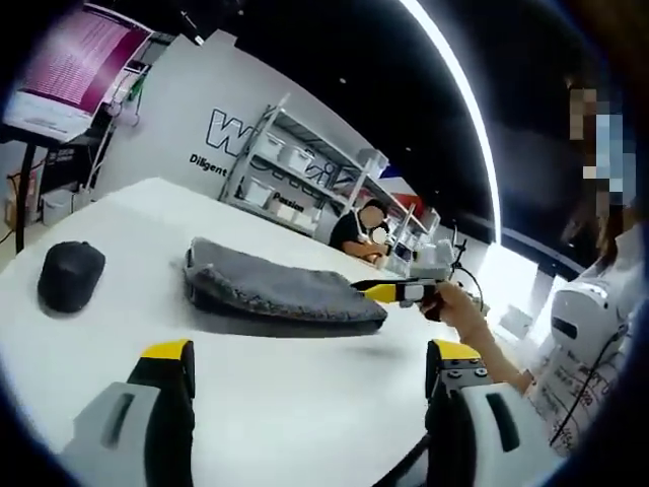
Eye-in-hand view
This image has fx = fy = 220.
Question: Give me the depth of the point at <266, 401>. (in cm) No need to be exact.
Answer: 14 cm

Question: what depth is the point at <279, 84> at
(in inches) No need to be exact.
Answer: 94 in

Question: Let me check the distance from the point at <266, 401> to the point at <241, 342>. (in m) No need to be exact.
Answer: 0.08 m

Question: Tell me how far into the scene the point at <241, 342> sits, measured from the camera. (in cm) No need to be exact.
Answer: 20 cm

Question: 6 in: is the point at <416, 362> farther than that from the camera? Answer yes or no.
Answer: yes

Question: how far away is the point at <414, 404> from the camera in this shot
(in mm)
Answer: 194 mm

